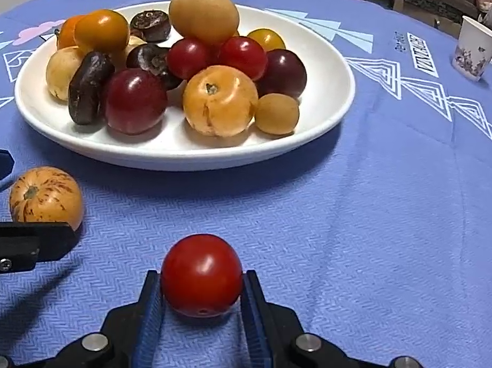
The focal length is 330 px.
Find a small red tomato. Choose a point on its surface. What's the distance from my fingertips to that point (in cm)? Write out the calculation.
Where the fingertips would meet: at (202, 290), depth: about 12.9 cm
Small red tomato: at (200, 271), depth: about 10.7 cm
Forward = object depth - fingertip depth = 10.7 - 12.9 = -2.2 cm
Right of the fingertips: about -0.1 cm
Down from the fingertips: about -1.3 cm
Total distance = sqrt(forward^2 + right^2 + down^2) = sqrt((-2.2)^2 + (-0.1)^2 + (-1.3)^2) = 2.6 cm
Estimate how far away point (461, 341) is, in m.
0.12
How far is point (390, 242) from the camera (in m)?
0.16
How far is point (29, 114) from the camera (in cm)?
17.3
